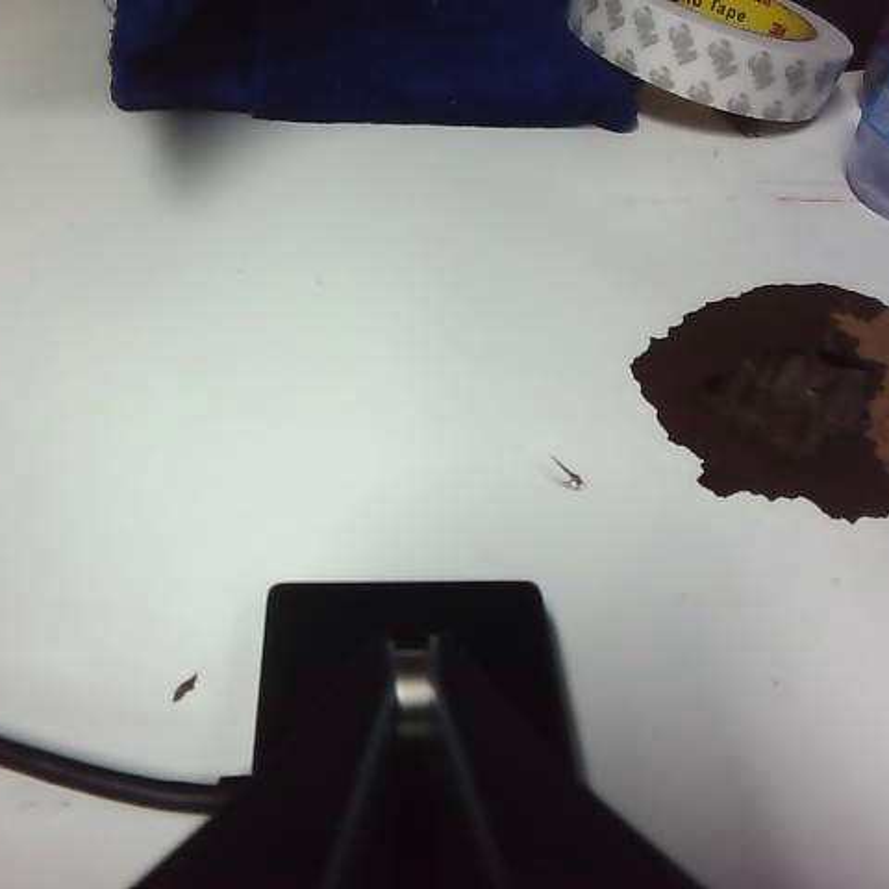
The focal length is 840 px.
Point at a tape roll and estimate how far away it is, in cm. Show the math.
Pixel: (710, 52)
Edge pixels: (612, 62), (847, 62)
Span in the image = 847 - 612 = 235 px
Real span ≈ 9.6 cm
Distance from the camera = focal length × real span / span in the image = 840 × 9.6 / 235 = 34.3 cm
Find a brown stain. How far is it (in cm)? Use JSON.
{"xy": [812, 417], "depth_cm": 23.3}
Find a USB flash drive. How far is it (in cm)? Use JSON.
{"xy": [417, 691], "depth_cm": 8.7}
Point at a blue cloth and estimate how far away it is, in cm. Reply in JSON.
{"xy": [369, 63], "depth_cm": 34.9}
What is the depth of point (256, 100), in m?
0.34
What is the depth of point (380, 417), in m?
0.22
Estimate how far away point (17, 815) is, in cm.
15.1
